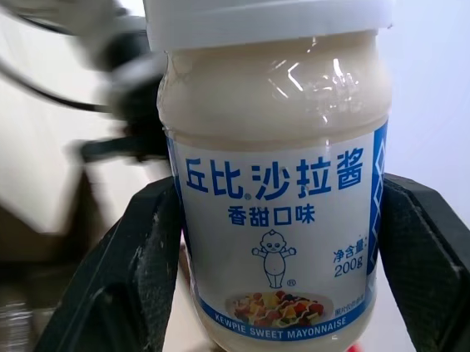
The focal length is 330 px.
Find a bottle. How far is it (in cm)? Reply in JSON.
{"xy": [274, 102], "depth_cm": 6.1}
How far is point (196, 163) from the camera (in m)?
0.071
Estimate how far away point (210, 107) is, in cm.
6.5
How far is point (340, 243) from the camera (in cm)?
7.3
